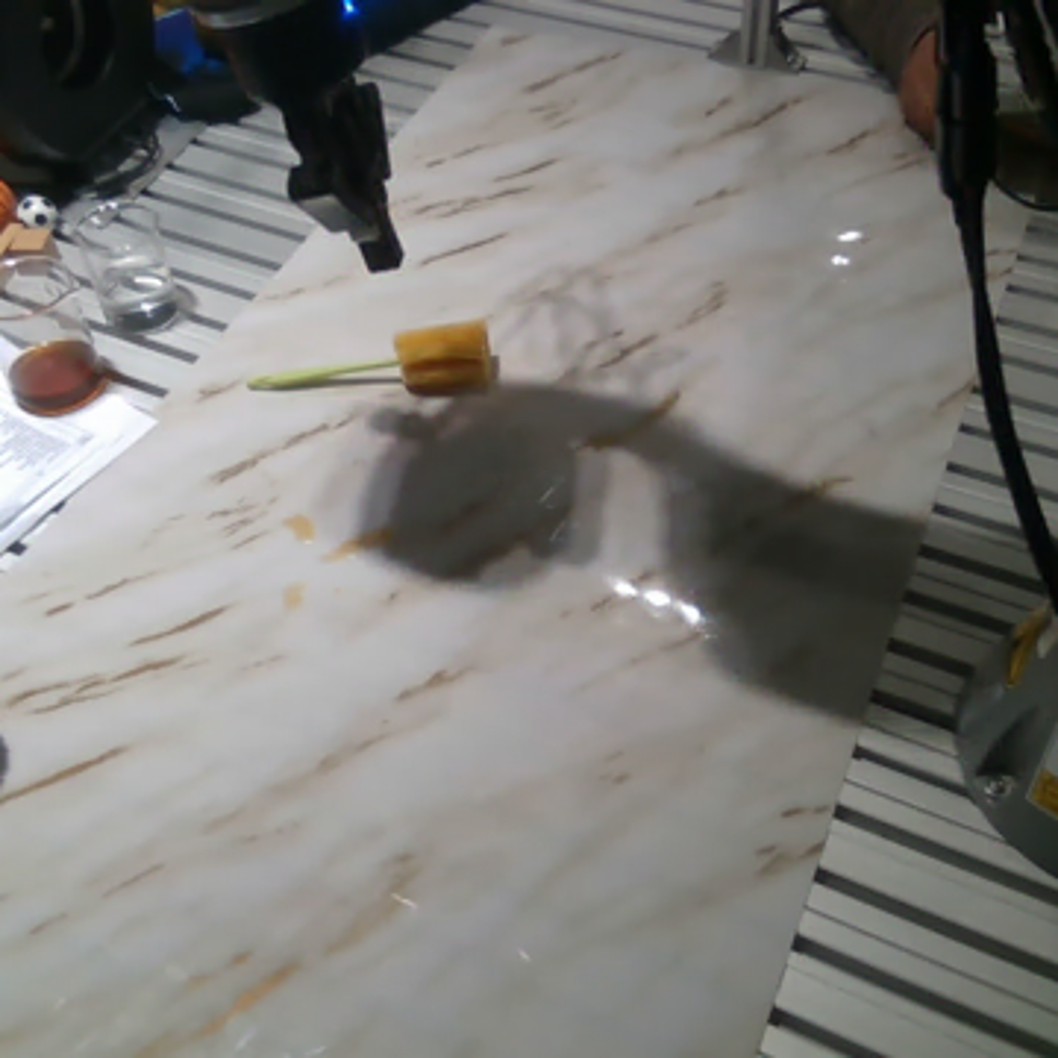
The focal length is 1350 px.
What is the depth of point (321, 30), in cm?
72.1
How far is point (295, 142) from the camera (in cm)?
75.1
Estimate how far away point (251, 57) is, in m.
0.724
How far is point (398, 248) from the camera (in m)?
0.844
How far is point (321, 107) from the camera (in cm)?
75.0
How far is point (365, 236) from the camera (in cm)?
82.0
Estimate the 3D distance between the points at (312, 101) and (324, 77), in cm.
1.6
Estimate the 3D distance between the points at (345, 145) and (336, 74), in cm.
4.7
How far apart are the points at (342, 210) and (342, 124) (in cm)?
4.7
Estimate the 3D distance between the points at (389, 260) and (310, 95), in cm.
12.4
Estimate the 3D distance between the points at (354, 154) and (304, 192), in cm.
4.7
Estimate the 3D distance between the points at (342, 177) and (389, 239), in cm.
5.0
